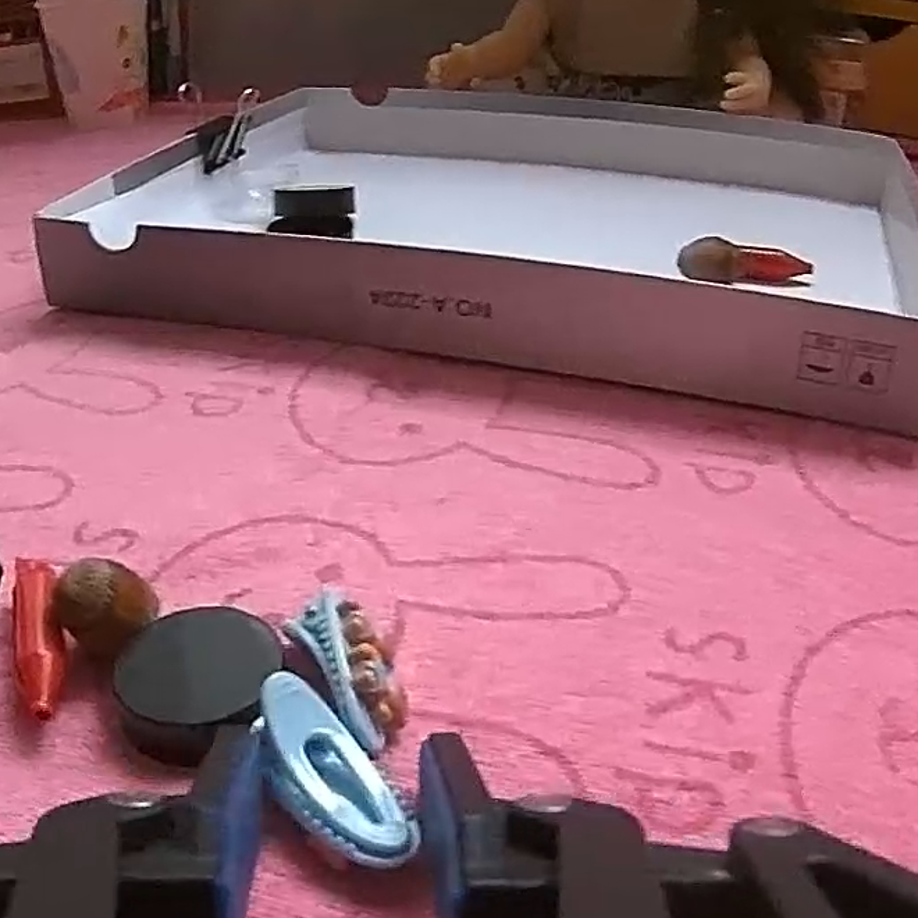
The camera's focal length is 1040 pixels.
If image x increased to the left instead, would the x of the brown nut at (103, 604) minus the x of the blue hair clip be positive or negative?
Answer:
positive
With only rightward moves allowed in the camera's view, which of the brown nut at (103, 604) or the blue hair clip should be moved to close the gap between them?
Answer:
the brown nut
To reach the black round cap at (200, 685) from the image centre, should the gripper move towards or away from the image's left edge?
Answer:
towards
